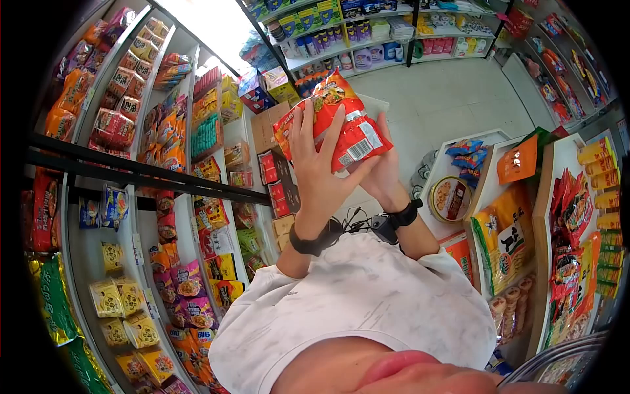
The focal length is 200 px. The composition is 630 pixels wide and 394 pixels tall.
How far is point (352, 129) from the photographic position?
10.52 inches

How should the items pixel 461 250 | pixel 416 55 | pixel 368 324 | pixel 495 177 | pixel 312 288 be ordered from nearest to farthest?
pixel 368 324 < pixel 312 288 < pixel 495 177 < pixel 461 250 < pixel 416 55

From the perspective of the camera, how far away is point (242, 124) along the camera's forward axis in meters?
1.363

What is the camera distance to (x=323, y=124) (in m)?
0.276

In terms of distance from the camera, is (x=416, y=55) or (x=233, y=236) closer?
(x=233, y=236)

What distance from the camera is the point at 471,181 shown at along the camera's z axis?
3.164 ft

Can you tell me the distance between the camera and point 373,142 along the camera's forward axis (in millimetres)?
274

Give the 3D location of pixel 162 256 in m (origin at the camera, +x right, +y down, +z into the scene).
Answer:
(-0.724, 0.240, 0.629)

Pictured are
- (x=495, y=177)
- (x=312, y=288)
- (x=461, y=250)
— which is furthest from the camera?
(x=461, y=250)

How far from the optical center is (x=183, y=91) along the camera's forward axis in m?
0.822

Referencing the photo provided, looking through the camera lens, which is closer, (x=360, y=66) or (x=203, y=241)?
(x=203, y=241)

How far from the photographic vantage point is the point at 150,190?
0.697 meters

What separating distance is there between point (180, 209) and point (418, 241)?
91.6cm

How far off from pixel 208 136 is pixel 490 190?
4.742ft

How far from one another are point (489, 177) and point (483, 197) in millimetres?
96

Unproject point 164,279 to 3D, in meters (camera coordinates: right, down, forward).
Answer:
(-0.721, 0.340, 0.615)

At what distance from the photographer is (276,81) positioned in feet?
4.911

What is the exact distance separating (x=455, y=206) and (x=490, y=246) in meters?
0.414

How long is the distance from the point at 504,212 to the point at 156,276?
1.521 metres

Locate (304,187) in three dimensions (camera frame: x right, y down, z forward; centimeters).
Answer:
(-3.8, -2.1, 30.6)

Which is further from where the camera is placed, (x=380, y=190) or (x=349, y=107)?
(x=380, y=190)

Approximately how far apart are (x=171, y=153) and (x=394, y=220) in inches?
36.36

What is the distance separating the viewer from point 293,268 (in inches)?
15.38
